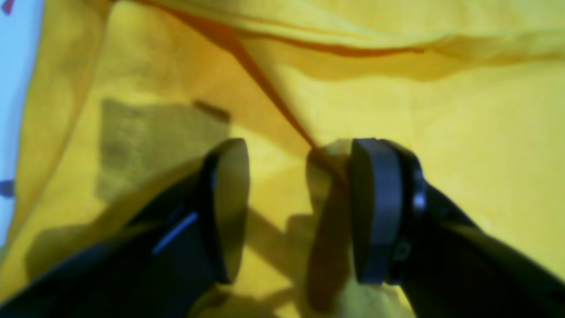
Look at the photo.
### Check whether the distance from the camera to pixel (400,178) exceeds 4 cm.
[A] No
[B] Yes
B

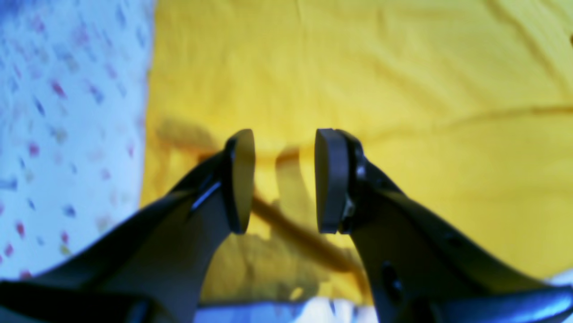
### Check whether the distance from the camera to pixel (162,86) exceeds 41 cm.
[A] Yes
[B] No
B

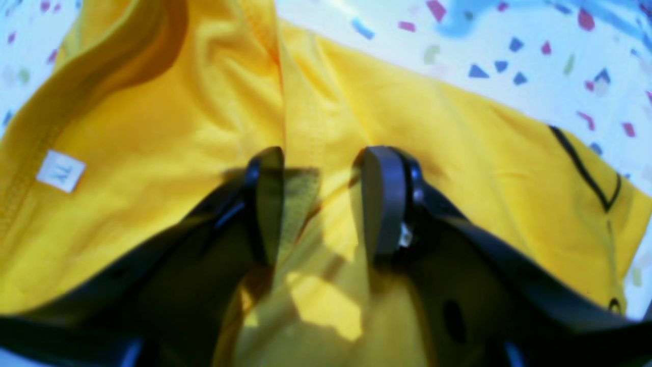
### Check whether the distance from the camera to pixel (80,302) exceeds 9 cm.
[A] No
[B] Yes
A

